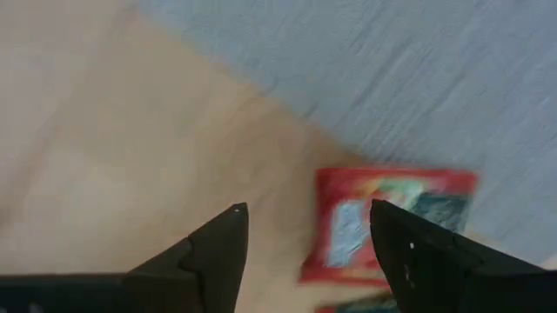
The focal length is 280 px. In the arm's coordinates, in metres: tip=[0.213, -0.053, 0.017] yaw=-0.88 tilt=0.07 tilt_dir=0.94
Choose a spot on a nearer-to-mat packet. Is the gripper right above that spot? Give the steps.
Nearer-to-mat packet: pixel (346, 229)
Going straight down, the gripper lands at: (303, 185)
Gap right in the image ≈ 0.020 m
Gap up in the image ≈ -0.019 m
Image right, in the arm's axes = (cos(yaw), sin(yaw)) = (cos(-0.88), sin(-0.88)) = (0.637, -0.771)
Image up, in the arm's axes = (-sin(yaw), cos(yaw)) = (0.771, 0.637)
Move = gap right × image right + gap up × image up = 0.020 × (0.637, -0.771) + (-0.019) × (0.771, 0.637) = (-0.002, -0.028) m
Target = tip + move = (0.213, -0.053) + (-0.002, -0.028) = (0.211, -0.081) m
Length of the move = √((-0.002)² + (-0.028)²) = 0.028 m
Lined up (within 0.02 m)? 0.028 ≥ 0.02, so no
